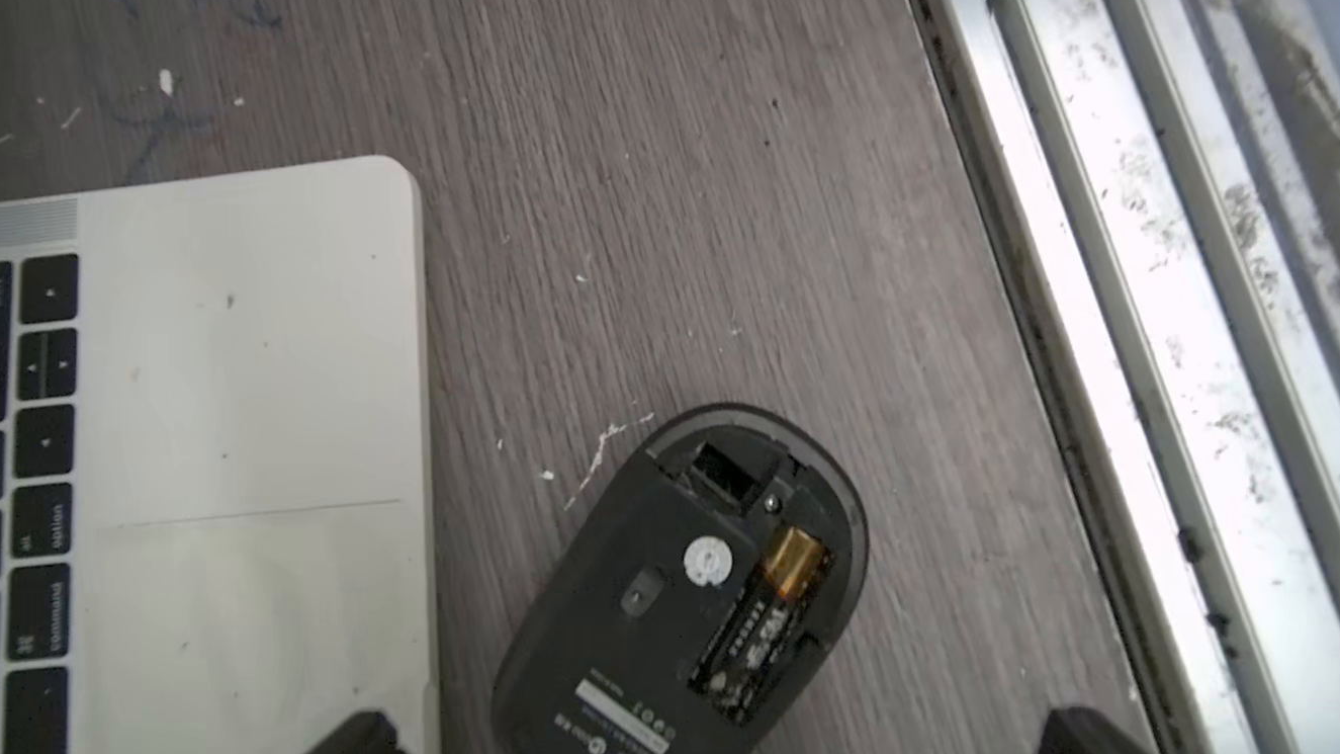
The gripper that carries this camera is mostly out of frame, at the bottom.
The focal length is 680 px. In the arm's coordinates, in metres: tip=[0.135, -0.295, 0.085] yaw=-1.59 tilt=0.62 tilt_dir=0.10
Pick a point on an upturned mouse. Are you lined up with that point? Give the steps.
Upturned mouse: at (673, 623)
Going straight down, the gripper lands at: (728, 655)
Offset right in the picture ~ -0.012 m
Offset up in the picture ~ 0.006 m
Picture right, in the arm's axes = (cos(yaw), sin(yaw)) = (cos(-1.59), sin(-1.59)) = (-0.019, -1.000)
Picture up, in the arm's axes = (-sin(yaw), cos(yaw)) = (1.000, -0.019)
Move = offset right * picture right + offset up * picture up = -0.012 * (-0.019, -1.000) + 0.006 * (1.000, -0.019) = (0.006, 0.012) m
New position = tip + move = (0.135, -0.295) + (0.006, 0.012) = (0.141, -0.283) m
Length of the move = sqrt(0.006**2 + 0.012**2) = 0.013 m
Lined up (within 0.02 m)? 0.013 < 0.02, so yes
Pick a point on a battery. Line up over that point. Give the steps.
Battery: at (773, 607)
Going straight down, the gripper lands at: (728, 655)
Offset right in the picture ~ 0.010 m
Offset up in the picture ~ 0.009 m
Picture right, in the arm's axes = (cos(yaw), sin(yaw)) = (cos(-1.59), sin(-1.59)) = (-0.019, -1.000)
Picture up, in the arm's axes = (-sin(yaw), cos(yaw)) = (1.000, -0.019)
Move = offset right * picture right + offset up * picture up = 0.010 * (-0.019, -1.000) + 0.009 * (1.000, -0.019) = (0.009, -0.010) m
New position = tip + move = (0.135, -0.295) + (0.009, -0.010) = (0.144, -0.305) m
Length of the move = sqrt(0.009**2 + (-0.010)**2) = 0.013 m
Lined up to begin with (within 0.02 m)? 0.013 < 0.02, so yes
